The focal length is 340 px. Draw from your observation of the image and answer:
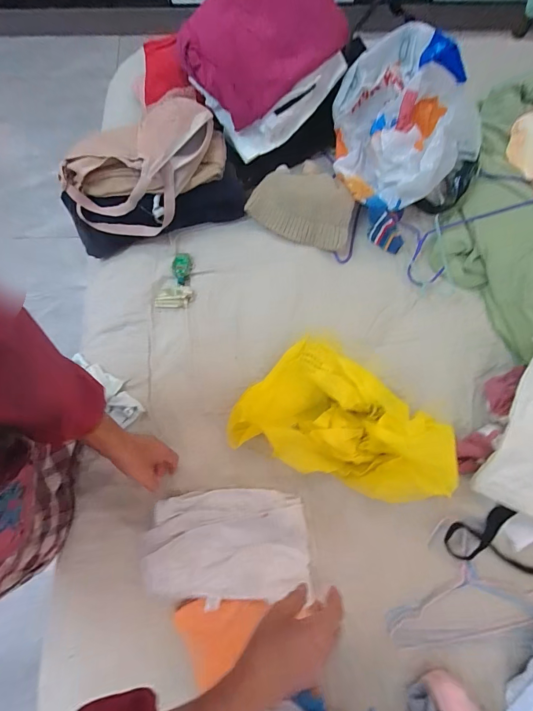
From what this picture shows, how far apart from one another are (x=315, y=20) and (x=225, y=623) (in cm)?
101.2

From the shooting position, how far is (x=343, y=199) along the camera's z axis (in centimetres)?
64.7

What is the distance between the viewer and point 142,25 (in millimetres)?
1506

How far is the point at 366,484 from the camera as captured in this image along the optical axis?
1.778 ft

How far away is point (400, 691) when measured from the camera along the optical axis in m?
0.509

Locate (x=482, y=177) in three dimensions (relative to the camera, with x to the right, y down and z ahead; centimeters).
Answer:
(42.5, -35.1, 66.1)

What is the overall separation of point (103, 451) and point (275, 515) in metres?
0.286

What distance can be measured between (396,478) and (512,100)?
0.797 metres

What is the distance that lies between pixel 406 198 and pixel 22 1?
206.9 centimetres

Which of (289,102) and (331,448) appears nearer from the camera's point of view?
(331,448)

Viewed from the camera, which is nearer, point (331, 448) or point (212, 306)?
point (331, 448)

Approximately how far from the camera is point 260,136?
63.5 centimetres

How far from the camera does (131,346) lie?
2.071 ft

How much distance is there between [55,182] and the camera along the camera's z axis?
134.8 centimetres

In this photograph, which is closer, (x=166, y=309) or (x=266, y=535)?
(x=266, y=535)

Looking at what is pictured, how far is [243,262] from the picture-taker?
666mm

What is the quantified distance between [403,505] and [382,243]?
1.626 feet

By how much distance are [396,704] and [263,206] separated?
0.862 m

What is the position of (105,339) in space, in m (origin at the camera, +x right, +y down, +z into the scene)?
(-0.304, -0.030, 0.634)

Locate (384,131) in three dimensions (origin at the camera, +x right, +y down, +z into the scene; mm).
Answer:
(213, -406, 609)

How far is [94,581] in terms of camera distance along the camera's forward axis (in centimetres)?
54.4
